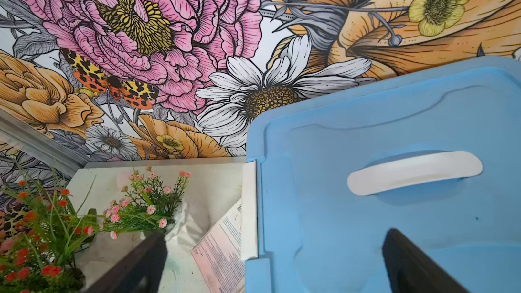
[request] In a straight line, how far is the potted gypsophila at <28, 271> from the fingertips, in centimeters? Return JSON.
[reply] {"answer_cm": 39.6}
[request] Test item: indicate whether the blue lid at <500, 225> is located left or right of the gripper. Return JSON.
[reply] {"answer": "right"}
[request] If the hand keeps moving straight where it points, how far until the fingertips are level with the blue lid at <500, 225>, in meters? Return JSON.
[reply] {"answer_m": 0.050}
